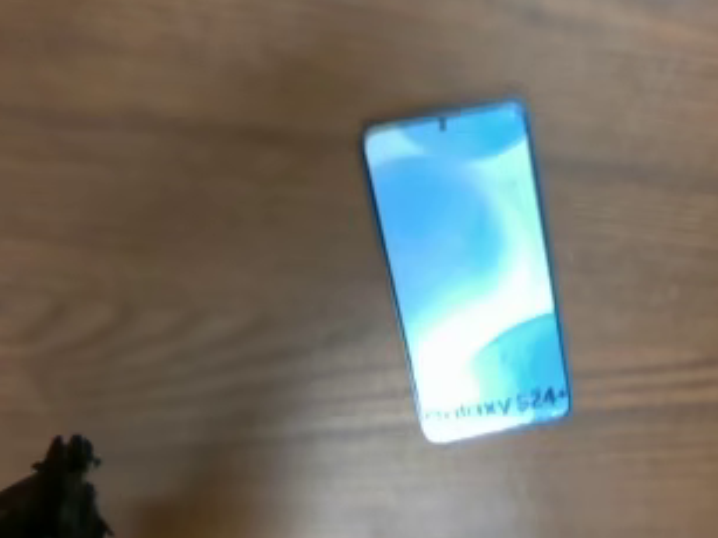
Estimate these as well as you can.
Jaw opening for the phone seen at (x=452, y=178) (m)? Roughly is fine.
0.07 metres
